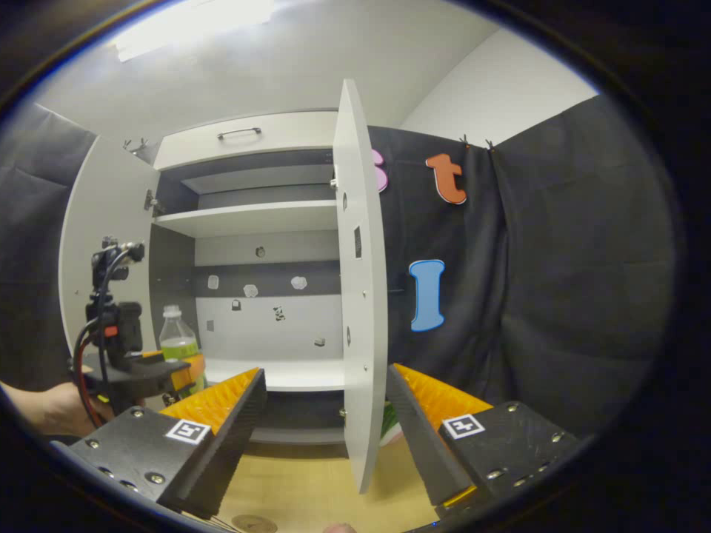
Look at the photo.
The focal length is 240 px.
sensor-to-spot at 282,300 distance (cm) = 75.1
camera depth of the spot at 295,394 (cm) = 73.0
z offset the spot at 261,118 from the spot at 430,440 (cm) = 41.9
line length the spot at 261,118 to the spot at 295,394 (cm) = 102.0
